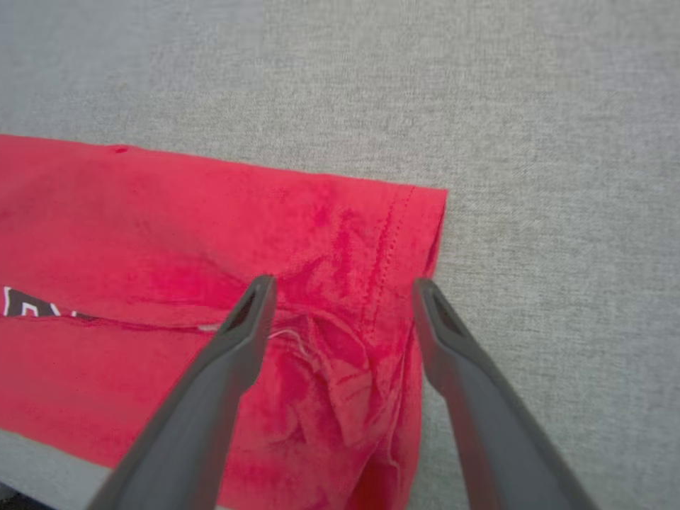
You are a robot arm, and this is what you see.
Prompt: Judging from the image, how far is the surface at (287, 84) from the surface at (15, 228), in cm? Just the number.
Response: 17.2

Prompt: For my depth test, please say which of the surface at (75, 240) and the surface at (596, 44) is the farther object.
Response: surface at (75, 240)

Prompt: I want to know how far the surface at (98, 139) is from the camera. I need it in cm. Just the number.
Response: 19.1

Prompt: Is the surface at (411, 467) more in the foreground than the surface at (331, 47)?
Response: yes

